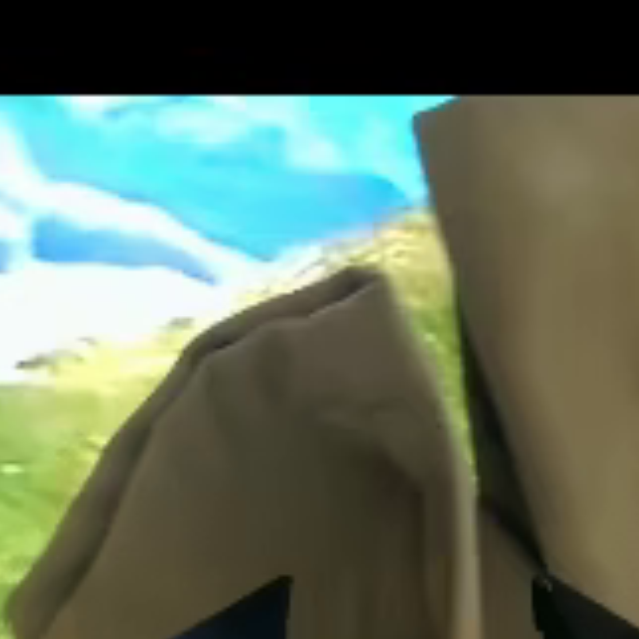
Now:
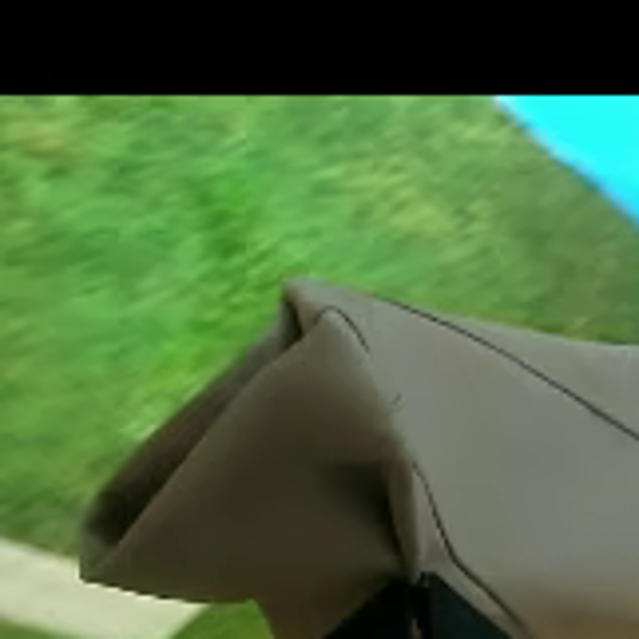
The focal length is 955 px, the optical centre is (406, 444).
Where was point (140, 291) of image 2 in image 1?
out of view
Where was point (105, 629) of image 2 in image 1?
out of view
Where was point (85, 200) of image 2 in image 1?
out of view
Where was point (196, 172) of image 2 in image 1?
out of view
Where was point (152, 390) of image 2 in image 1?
out of view
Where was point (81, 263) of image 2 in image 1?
out of view
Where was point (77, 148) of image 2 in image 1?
out of view
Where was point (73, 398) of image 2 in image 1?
out of view
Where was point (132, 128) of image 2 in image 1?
out of view
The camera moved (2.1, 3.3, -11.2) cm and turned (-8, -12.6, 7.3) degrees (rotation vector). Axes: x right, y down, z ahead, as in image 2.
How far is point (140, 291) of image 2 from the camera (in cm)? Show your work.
In image 1: out of view, so can't triangulate
Depth ≈ 32.6 cm
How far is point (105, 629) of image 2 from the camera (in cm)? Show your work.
In image 1: out of view, so can't triangulate
Depth ≈ 34.9 cm
